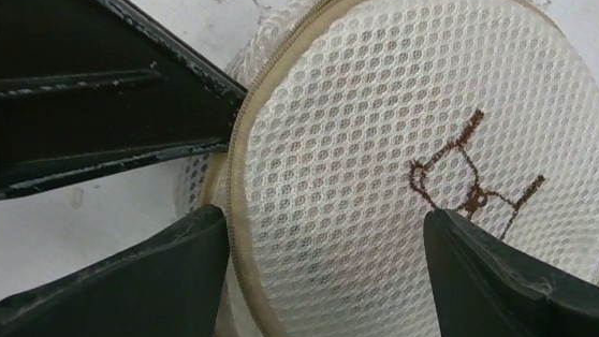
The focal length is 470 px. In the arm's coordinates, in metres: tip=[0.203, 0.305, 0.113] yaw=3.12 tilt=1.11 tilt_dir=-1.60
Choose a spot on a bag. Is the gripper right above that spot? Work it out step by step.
Bag: pixel (422, 108)
Spot straight below the gripper: (325, 216)
Error right in the picture ≈ 0.029 m
Error up in the picture ≈ 0.032 m
Picture right, in the arm's axes = (cos(yaw), sin(yaw)) = (cos(3.12), sin(3.12)) = (-1.000, 0.022)
Picture up, in the arm's axes = (-sin(yaw), cos(yaw)) = (-0.022, -1.000)
Move = error right · picture right + error up · picture up = 0.029 · (-1.000, 0.022) + 0.032 · (-0.022, -1.000) = (-0.030, -0.031) m
Goal = tip + move = (0.203, 0.305) + (-0.030, -0.031) = (0.173, 0.274) m
Distance to move = √((-0.030)² + (-0.031)²) = 0.043 m
Lined up (within 0.02 m)? 0.043 ≥ 0.02, so no
